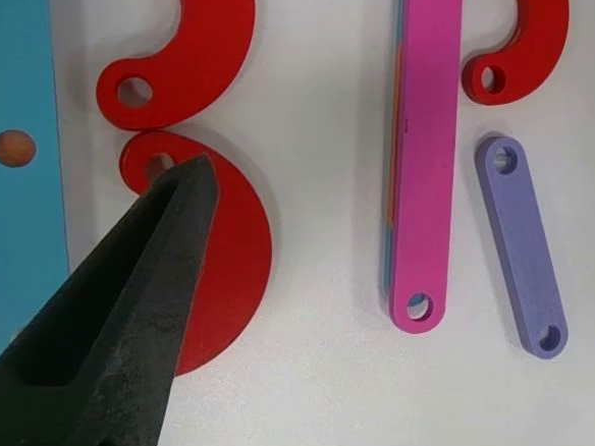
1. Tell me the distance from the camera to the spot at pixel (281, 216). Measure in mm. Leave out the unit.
213
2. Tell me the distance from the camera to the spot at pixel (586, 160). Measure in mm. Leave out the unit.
243
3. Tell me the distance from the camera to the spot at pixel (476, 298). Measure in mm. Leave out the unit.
236
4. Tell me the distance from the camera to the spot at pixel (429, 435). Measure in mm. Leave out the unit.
236
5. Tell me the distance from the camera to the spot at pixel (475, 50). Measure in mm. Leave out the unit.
225
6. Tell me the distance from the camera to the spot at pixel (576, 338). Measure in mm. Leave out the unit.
250
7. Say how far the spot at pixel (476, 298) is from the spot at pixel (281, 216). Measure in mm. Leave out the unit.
79
